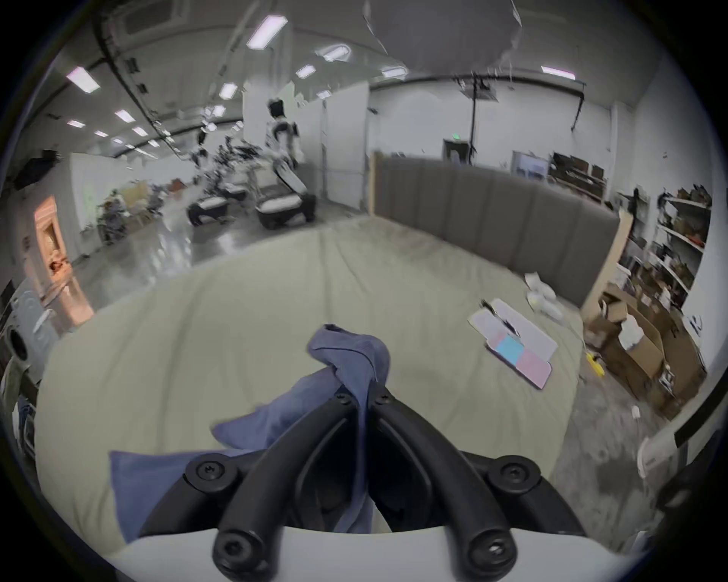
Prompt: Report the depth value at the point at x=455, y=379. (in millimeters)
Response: roughly 352 millimeters

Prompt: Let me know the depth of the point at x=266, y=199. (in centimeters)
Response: roughly 227.0 centimeters

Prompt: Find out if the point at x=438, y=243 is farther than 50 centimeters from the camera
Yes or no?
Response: yes

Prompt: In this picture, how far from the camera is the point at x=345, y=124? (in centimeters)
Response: roughly 227.7 centimeters

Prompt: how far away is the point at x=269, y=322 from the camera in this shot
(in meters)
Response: roughly 0.464 meters

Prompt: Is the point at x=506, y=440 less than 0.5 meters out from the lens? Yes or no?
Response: yes

